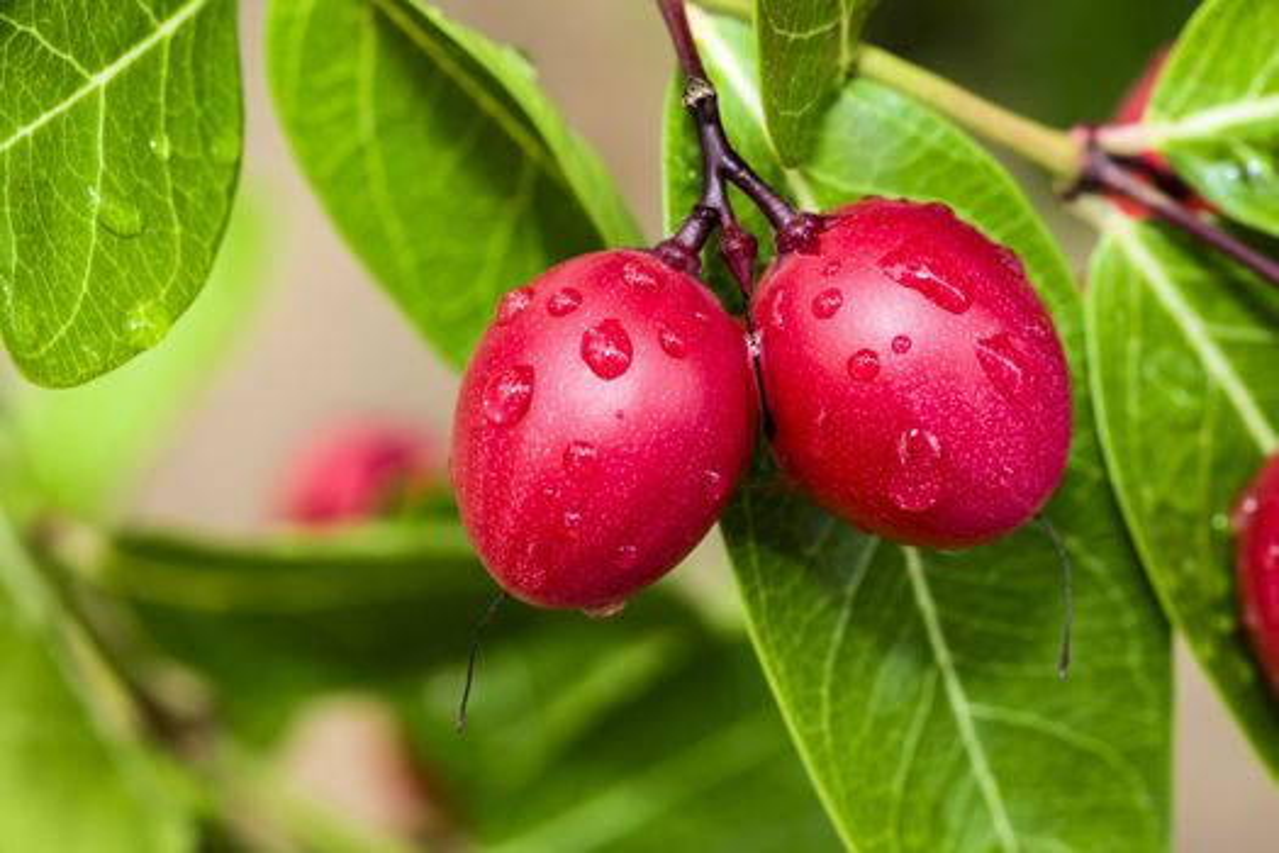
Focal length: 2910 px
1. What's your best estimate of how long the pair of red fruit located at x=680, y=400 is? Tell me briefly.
Looks like 4cm.
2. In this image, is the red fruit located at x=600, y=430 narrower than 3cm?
Yes.
